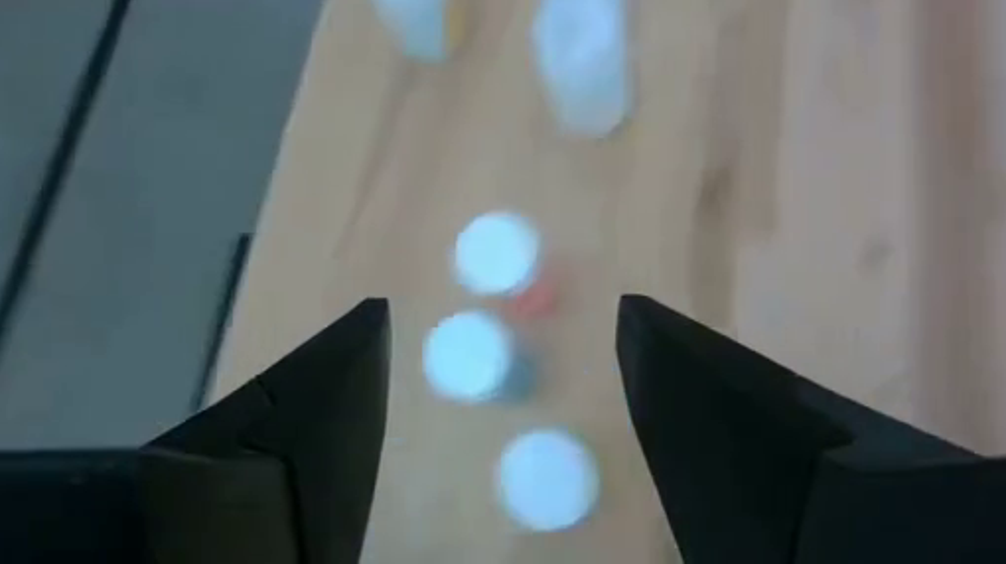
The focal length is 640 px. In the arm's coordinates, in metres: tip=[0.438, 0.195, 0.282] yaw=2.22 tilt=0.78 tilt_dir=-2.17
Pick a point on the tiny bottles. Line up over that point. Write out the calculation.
Tiny bottles: pixel (466, 355)
Going straight down, the gripper lands at: (590, 403)
Offset right in the image ≈ -0.028 m
Offset up in the image ≈ 0.009 m
Image right, in the arm's axes = (cos(yaw), sin(yaw)) = (cos(2.22), sin(2.22)) = (-0.605, 0.797)
Image up, in the arm's axes = (-sin(yaw), cos(yaw)) = (-0.797, -0.605)
Move = offset right · image right + offset up · image up = -0.028 · (-0.605, 0.797) + 0.009 · (-0.797, -0.605) = (0.010, -0.028) m
Goal = tip + move = (0.438, 0.195) + (0.010, -0.028) = (0.448, 0.167) m
Length of the move = √(0.010² + (-0.028)²) = 0.030 m
Lined up already (within 0.02 m)? 0.030 ≥ 0.02, so no
